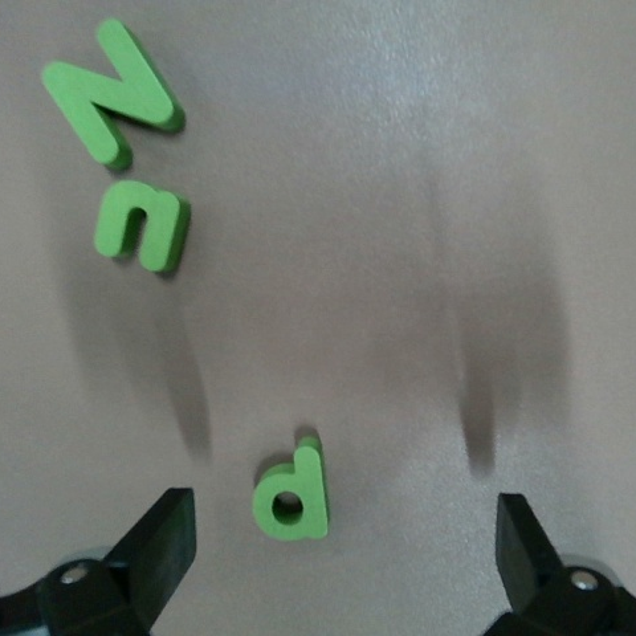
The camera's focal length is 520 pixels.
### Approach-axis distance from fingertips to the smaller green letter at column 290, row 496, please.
0.9 cm along the approach axis.

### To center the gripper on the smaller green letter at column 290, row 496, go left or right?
The smaller green letter at column 290, row 496? left.

